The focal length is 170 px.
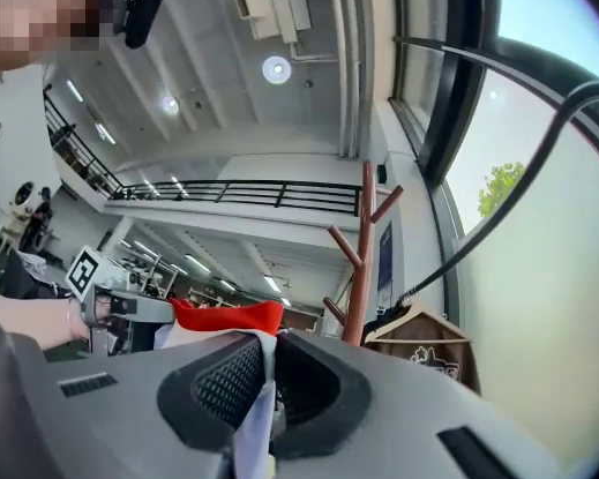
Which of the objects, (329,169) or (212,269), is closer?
(329,169)

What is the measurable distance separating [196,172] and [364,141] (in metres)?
4.583

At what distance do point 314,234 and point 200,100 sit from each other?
4.778m

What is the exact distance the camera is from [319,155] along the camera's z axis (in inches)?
144.45

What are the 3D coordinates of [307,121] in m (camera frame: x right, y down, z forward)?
(0.271, -2.891, 3.824)

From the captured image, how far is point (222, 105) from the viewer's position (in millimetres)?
3672

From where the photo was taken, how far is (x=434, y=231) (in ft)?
3.309

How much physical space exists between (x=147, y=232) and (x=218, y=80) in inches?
181.76

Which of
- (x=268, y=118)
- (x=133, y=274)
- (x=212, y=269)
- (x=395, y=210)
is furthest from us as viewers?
(x=212, y=269)

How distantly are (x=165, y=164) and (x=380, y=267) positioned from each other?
20.809 ft

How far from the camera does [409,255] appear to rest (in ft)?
3.122

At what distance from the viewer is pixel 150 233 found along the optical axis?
13.163ft

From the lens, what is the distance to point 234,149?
12.971ft

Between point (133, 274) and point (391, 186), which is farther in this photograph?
point (133, 274)

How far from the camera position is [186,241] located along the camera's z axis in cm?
372.8

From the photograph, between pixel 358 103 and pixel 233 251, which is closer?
pixel 358 103

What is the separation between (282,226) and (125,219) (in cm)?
411.3

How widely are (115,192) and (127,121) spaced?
2.589 m

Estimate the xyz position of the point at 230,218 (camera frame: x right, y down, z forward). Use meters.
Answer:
(-1.088, -0.331, 2.587)

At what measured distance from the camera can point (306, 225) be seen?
2.378 metres

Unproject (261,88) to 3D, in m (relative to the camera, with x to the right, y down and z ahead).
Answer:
(-0.777, -3.573, 3.248)

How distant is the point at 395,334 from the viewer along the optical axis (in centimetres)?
52.6

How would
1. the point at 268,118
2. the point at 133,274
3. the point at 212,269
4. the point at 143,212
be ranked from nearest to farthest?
the point at 133,274 < the point at 143,212 < the point at 268,118 < the point at 212,269
